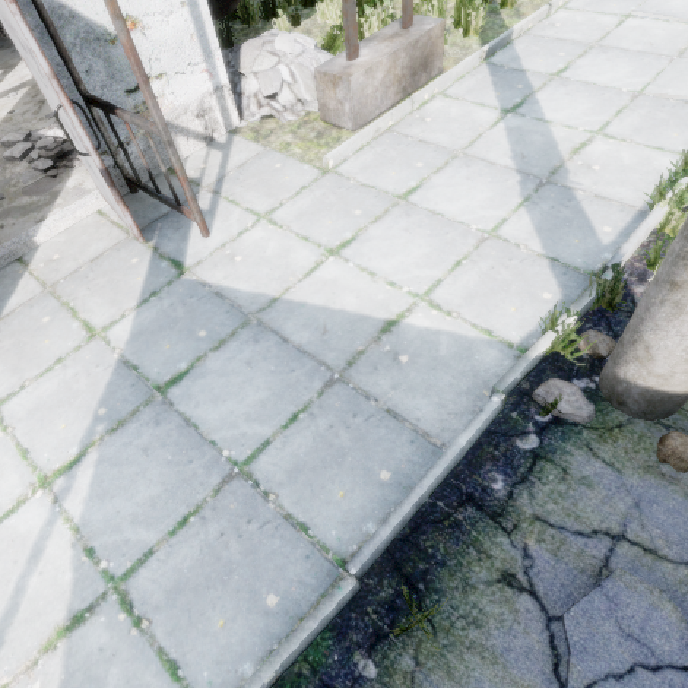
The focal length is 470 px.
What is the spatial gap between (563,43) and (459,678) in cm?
758

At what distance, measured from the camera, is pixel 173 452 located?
323 cm

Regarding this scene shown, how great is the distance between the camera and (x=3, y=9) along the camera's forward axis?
11.6 ft

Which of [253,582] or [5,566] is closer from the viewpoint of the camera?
[253,582]

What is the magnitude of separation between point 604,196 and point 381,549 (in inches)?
152

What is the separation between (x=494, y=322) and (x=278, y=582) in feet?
8.00

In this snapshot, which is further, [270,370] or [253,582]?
[270,370]

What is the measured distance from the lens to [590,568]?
2501 mm

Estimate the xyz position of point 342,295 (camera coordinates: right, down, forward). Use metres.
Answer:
(-0.02, -0.40, 4.06)

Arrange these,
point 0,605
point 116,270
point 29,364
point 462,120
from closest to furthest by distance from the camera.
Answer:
1. point 0,605
2. point 29,364
3. point 116,270
4. point 462,120

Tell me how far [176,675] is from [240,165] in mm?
5096

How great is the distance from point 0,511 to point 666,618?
159 inches

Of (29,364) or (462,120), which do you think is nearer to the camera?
(29,364)

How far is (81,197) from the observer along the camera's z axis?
5407 mm

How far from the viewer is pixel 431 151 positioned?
536cm

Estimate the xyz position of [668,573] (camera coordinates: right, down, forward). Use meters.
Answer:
(1.71, 1.22, 2.46)

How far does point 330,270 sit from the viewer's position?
4.28 meters

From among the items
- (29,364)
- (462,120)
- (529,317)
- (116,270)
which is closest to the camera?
(529,317)

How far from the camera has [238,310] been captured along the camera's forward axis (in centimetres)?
408

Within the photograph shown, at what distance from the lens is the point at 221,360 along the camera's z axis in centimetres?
374

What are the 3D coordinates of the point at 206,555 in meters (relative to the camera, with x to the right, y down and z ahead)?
(-0.84, 1.30, 2.73)

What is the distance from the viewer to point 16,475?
323cm

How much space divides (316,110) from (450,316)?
156 inches
